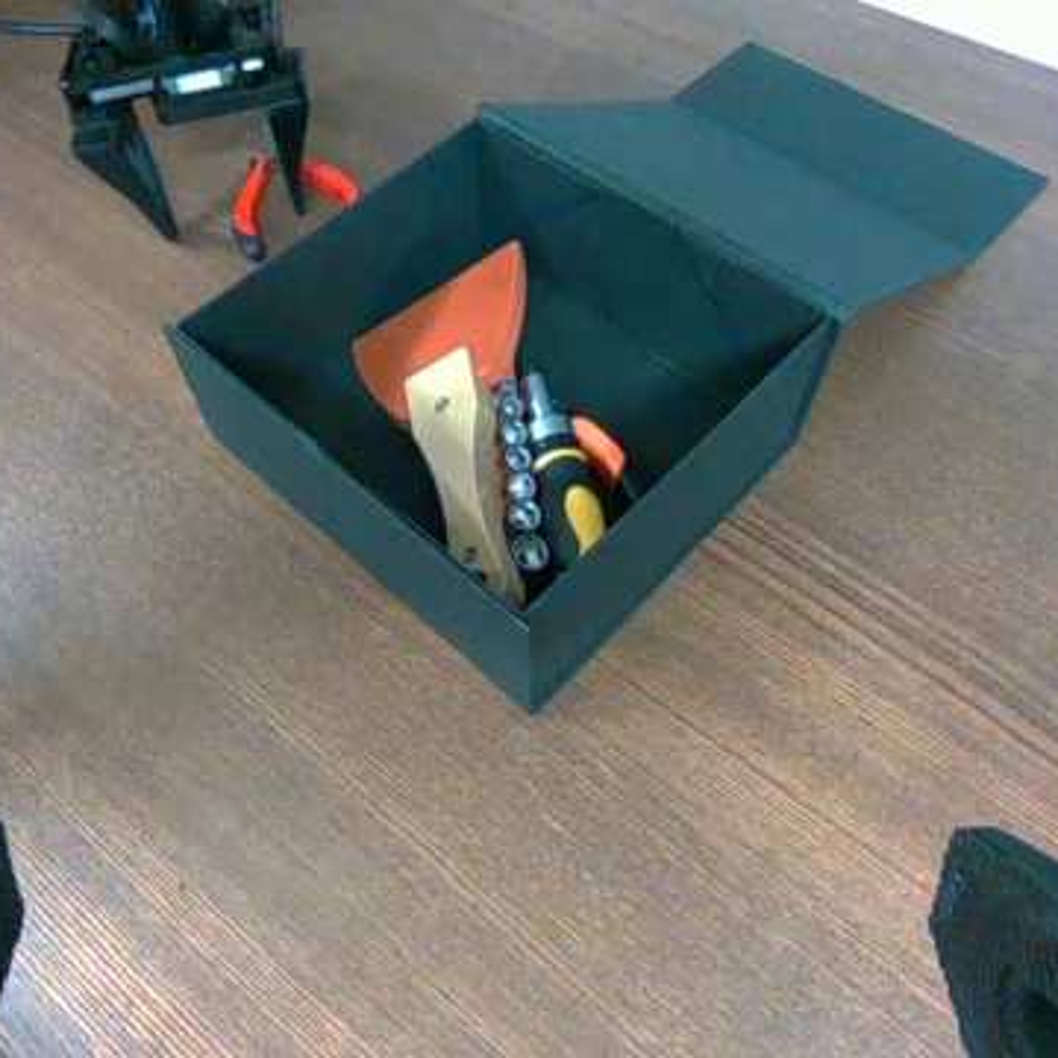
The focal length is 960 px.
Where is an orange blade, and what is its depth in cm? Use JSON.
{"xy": [471, 310], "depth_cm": 43.4}
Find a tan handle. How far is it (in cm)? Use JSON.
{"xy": [454, 415], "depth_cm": 40.7}
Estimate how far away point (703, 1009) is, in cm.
32.0
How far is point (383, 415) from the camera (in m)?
0.454
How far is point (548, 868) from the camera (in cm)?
34.6
